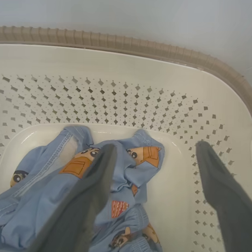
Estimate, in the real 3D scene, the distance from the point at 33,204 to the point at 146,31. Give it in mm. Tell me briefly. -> The distance from the point at 33,204 to the point at 146,31 is 190 mm.
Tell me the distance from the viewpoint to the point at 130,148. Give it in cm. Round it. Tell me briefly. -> The distance between the lens and the point at 130,148 is 27 cm.
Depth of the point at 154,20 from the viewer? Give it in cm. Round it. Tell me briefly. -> In this image, the depth of the point at 154,20 is roughly 15 cm.
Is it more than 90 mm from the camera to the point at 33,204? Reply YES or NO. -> YES
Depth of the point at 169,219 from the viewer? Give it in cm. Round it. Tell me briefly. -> From the lens, the point at 169,219 is about 25 cm away.
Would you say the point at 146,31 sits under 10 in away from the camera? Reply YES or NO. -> YES
